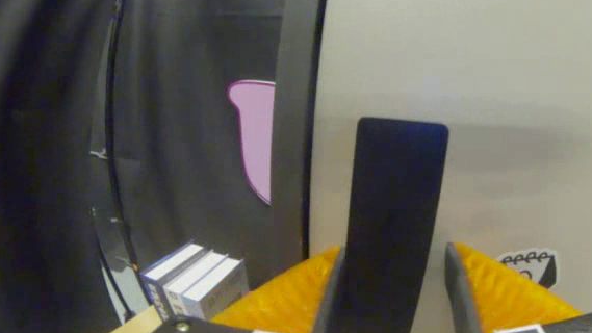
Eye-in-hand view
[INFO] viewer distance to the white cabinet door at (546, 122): 12.1cm
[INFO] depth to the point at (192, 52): 65.1cm
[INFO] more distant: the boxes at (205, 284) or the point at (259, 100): The point at (259, 100)
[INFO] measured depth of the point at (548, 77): 11.5cm
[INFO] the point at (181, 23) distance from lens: 64.2cm
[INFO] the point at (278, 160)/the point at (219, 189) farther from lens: The point at (219, 189)
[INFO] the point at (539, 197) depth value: 13.0cm
